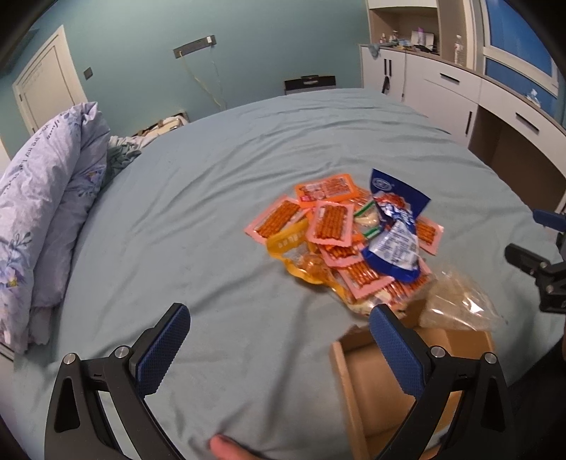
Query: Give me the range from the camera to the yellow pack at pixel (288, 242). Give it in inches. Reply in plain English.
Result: That's 11.2 in.
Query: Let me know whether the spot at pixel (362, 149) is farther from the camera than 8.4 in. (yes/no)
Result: yes
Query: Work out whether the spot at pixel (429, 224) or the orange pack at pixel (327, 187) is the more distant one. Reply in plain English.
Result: I think the orange pack at pixel (327, 187).
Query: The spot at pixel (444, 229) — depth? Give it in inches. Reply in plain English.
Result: Somewhere near 11.6 in.
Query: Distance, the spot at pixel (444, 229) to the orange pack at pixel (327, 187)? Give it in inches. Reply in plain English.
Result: Looks like 9.0 in.
